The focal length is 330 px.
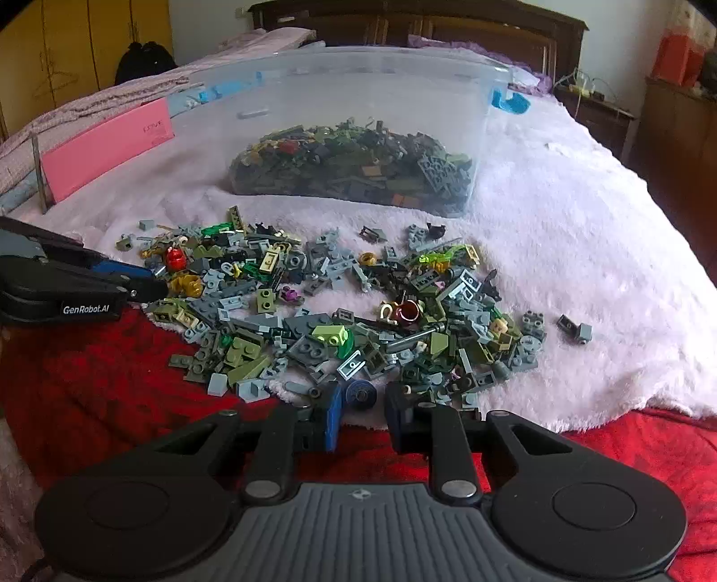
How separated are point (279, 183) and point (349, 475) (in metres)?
0.268

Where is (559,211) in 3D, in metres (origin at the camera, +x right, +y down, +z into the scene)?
(0.208, -0.106, 0.297)

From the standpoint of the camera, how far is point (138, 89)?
0.714m

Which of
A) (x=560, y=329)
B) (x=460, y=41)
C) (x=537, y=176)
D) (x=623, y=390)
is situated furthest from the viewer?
(x=460, y=41)

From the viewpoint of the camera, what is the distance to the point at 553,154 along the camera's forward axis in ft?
1.478

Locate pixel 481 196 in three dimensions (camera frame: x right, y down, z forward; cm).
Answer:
(12.2, -11.9, 31.4)

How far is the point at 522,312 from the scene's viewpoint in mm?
203

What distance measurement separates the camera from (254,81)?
0.221 metres

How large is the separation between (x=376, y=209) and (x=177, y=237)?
0.592 ft

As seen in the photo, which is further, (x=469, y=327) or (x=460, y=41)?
(x=460, y=41)

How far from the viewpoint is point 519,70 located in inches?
48.40

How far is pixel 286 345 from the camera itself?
0.587 ft

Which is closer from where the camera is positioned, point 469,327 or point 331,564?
point 331,564

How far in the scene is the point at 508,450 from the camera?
0.067 metres

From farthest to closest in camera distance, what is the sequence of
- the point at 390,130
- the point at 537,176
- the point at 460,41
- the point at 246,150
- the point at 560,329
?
the point at 460,41 → the point at 537,176 → the point at 246,150 → the point at 390,130 → the point at 560,329

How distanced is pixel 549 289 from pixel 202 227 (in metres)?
0.296

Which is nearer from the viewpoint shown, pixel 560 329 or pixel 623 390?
pixel 623 390

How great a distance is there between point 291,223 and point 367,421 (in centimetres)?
17.6

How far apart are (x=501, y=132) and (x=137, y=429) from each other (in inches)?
26.39

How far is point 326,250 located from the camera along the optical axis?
0.793 ft

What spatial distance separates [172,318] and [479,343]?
0.191 metres

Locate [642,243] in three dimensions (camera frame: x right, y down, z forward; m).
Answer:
(0.311, -0.076, 0.266)

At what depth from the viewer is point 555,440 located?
68 millimetres
